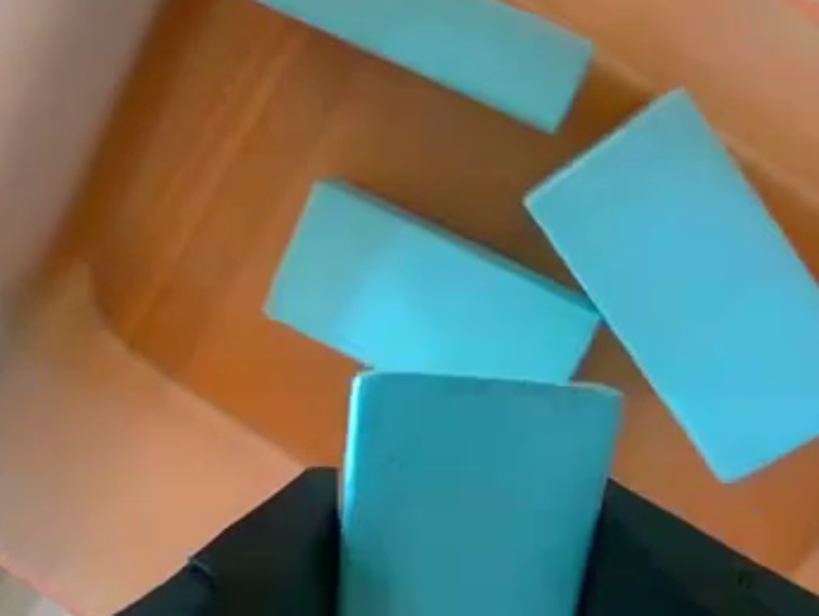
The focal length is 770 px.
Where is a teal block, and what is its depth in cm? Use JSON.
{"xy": [675, 249], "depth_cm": 12.3}
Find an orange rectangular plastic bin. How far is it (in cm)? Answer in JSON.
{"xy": [60, 382], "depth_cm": 16.6}
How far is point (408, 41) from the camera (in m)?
0.12
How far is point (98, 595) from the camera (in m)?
0.13
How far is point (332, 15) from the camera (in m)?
0.12
